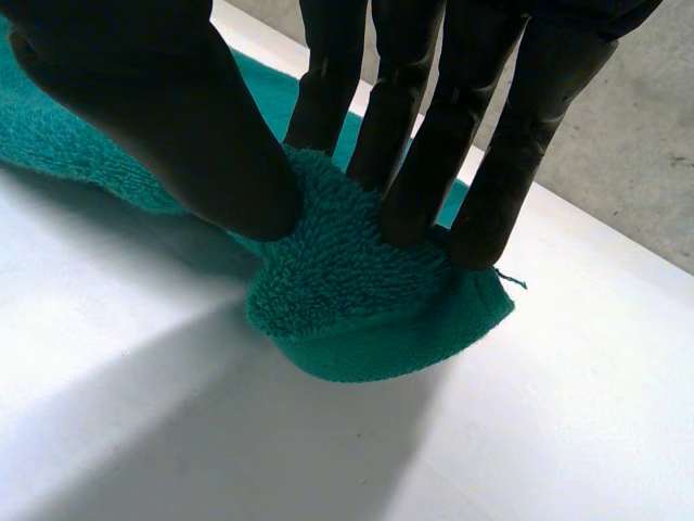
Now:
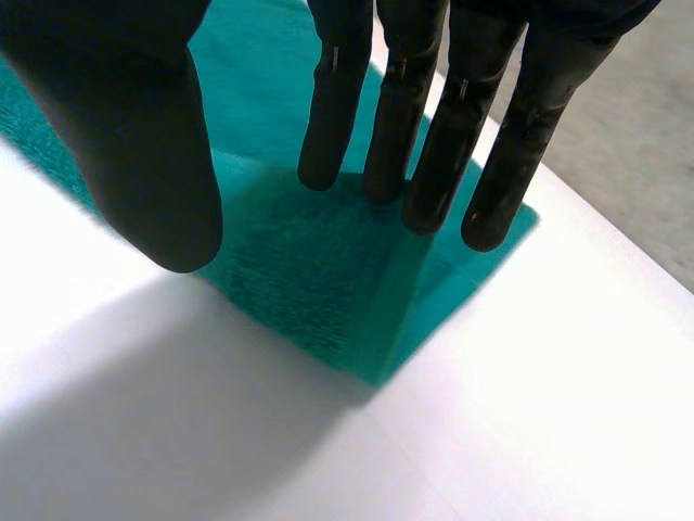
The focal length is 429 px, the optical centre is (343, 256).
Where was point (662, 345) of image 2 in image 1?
[693, 334]
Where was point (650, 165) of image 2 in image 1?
[632, 162]
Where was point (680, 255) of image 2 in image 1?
[683, 246]
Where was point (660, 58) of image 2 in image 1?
[619, 60]
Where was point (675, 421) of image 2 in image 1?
out of view
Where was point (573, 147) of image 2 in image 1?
[553, 156]
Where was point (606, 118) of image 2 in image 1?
[580, 124]
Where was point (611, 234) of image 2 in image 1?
[610, 235]
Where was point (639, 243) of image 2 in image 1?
[639, 241]
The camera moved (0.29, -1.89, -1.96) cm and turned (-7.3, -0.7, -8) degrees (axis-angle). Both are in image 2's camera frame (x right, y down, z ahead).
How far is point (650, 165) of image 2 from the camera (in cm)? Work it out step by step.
Same point in image 1: (632, 162)
Lens distortion: small
With the camera's turn undone = (632, 162) rotated by (7.3, 0.7, 8) degrees = (663, 146)
Parallax in y = 146 - 165 = -19 px
Pixels from centre = 146 - 256 = -110 px
Depth = (focal length * move down - pixels from centre * move ahead) / parallax = (429 * (-1.89) - (-110) * (-1.96)) / (-19) = (-810.81 - 215.6) / (-19) = -1026.41 / (-19) = 54.0 cm
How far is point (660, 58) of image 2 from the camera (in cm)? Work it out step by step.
Same point in image 1: (619, 60)
Lens distortion: small
With the camera's turn undone = (619, 60) rotated by (7.3, 0.7, 8) degrees = (675, 33)
Parallax in y = 33 - 58 = -25 px
Pixels from centre = 33 - 256 = -223 px
Depth = (focal length * move down - pixels from centre * move ahead) / parallax = (429 * (-1.89) - (-223) * (-1.96)) / (-25) = (-810.81 - 437.08) / (-25) = -1247.89 / (-25) = 49.9 cm
